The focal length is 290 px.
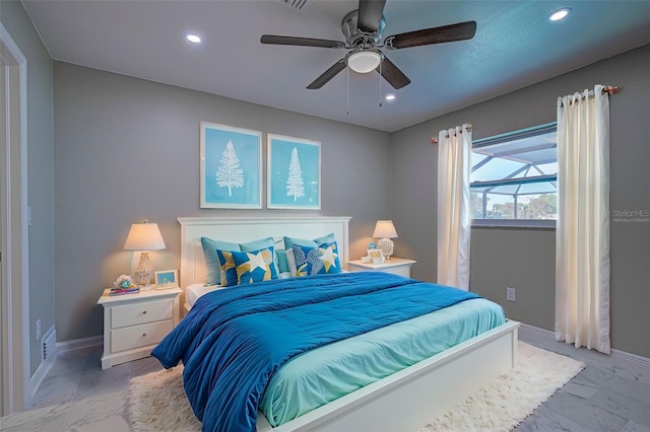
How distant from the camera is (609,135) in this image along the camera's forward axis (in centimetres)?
250

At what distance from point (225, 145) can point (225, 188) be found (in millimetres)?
475

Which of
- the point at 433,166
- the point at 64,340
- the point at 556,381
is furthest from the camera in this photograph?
the point at 433,166

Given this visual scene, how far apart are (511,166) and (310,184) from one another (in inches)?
93.5

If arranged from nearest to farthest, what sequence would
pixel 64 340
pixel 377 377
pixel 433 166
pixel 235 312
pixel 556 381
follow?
pixel 377 377
pixel 235 312
pixel 556 381
pixel 64 340
pixel 433 166

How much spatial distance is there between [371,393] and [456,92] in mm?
3073

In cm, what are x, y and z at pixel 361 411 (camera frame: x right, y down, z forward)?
(17, 90, 135)

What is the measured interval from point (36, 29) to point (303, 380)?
9.80 feet

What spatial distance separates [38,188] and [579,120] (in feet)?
14.6

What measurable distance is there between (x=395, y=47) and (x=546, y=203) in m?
2.34

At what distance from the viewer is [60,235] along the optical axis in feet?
8.31

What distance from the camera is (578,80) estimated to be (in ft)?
8.80

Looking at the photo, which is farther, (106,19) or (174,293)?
(174,293)

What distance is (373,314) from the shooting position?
1.80m

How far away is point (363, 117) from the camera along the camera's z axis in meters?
3.97

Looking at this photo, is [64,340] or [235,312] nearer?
[235,312]

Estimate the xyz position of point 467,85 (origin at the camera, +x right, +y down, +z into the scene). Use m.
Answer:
(1.46, -1.34, 3.01)

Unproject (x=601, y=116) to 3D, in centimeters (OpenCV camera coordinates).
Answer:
(236, -85, 250)

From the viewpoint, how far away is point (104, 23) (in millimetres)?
2072

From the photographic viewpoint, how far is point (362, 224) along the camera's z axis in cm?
439

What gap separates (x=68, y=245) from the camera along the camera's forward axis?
2564 millimetres

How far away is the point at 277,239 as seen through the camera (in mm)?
3439

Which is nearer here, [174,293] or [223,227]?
[174,293]
